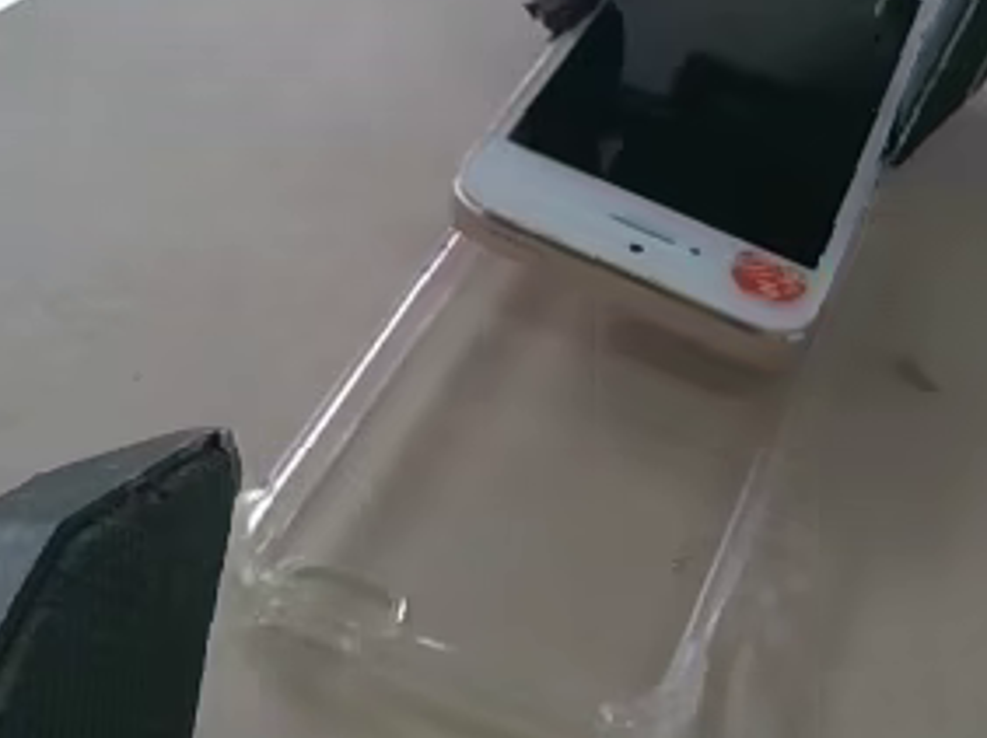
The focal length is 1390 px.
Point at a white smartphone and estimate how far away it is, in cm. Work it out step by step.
Position in the image: (684, 148)
Edge pixels: (560, 35), (876, 170)
Apparent size = √((876 - 560)² + (170 - 35)²) = 344 px
True size ≈ 5.5 cm
Depth = focal length · true size / apparent size = 1390 · 5.5 / 344 = 22.2 cm
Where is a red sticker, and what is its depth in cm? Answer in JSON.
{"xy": [761, 278], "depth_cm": 19.4}
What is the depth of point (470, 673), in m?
0.156
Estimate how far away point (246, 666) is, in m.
0.152
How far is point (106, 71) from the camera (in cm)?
22.0
